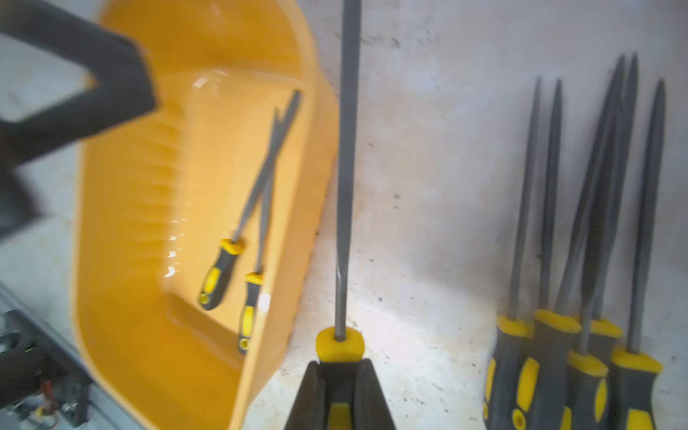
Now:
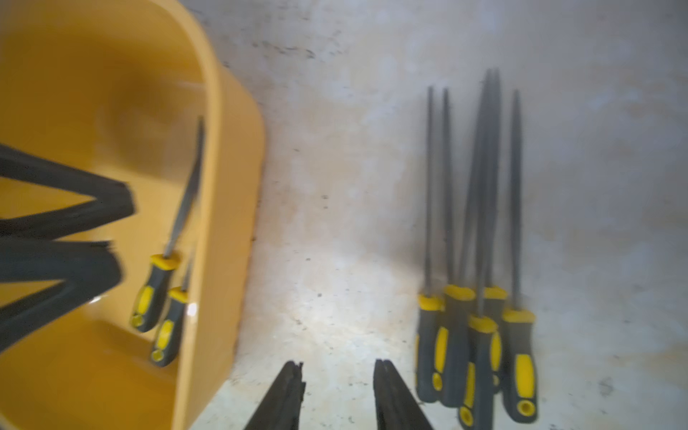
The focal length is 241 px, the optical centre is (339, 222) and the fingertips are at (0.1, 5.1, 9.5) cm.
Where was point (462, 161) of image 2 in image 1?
[572, 166]
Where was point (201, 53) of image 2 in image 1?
[302, 47]
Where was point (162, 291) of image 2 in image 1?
[228, 274]
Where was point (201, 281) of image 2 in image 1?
[275, 271]
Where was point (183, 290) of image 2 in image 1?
[259, 277]
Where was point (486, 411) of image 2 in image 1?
out of view
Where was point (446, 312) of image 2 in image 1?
[535, 342]
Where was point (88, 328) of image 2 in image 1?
[161, 299]
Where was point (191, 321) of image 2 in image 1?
[262, 308]
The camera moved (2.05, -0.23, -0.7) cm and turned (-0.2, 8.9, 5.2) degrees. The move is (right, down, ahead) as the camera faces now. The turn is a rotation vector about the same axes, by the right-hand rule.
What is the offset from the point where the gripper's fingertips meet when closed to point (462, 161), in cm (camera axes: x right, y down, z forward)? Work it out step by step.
Match in image 1: (572, 166)
Lens distortion: small
With the camera's turn undone = (572, 166) rotated by (0.2, -8.9, -5.2) degrees = (504, 155)
Parallax in x = 504 - 462 = 42 px
Pixels from centre = 504 - 339 = 165 px
Depth = (focal length · move right - pixels from centre · move ahead) / parallax = (241 · 2.05 - 165 · (-0.7)) / 42 = (494.05 - (-115.5)) / 42 = 609.55 / 42 = 14.5 cm
Right of the camera ≈ 7.4 cm
Down from the camera ≈ -3.4 cm
Offset = (right, down, depth) - fingertips = (7.4, -3.4, 14.5) - (0.1, 5.1, 9.5) = (7.3, -8.5, 5.0) cm
Between the fingers? no
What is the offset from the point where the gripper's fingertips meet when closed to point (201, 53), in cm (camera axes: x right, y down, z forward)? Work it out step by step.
Match in image 1: (302, 47)
Lens distortion: small
With the camera's turn undone = (302, 47) rotated by (0.2, -8.9, -5.2) degrees = (246, 44)
Parallax in x = 246 - 201 = 45 px
Pixels from centre = 246 - 339 = -93 px
Depth = (focal length · move right - pixels from centre · move ahead) / parallax = (241 · 2.05 - (-93) · (-0.7)) / 45 = (494.05 - 65.1) / 45 = 428.95 / 45 = 9.5 cm
Right of the camera ≈ -5.5 cm
Down from the camera ≈ -6.2 cm
Offset = (right, down, depth) - fingertips = (-5.5, -6.2, 9.5) - (0.1, 5.1, 9.5) = (-5.6, -11.3, 0.0) cm
Between the fingers? no
